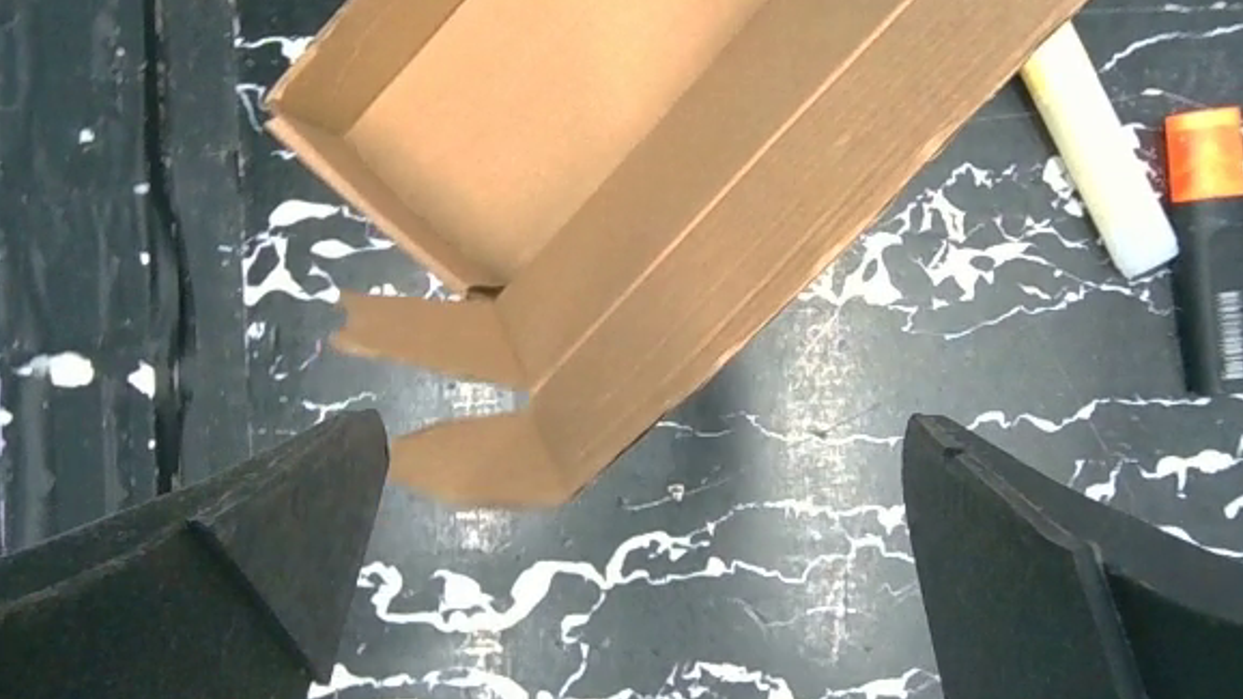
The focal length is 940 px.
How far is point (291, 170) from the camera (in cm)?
35.7
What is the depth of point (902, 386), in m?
0.355
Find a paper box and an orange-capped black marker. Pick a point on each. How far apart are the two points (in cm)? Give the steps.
Paper box: at (654, 61), depth ≈ 35.5 cm
Orange-capped black marker: at (1205, 147), depth ≈ 34.0 cm
Gap across the image ≈ 20.5 cm
Depth gap = 35.5 − 34.0 = 1.5 cm
Distance = √(gap across the image² + depth gap²) = √(20.5² + 1.5²) = 20.6 cm
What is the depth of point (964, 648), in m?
0.117
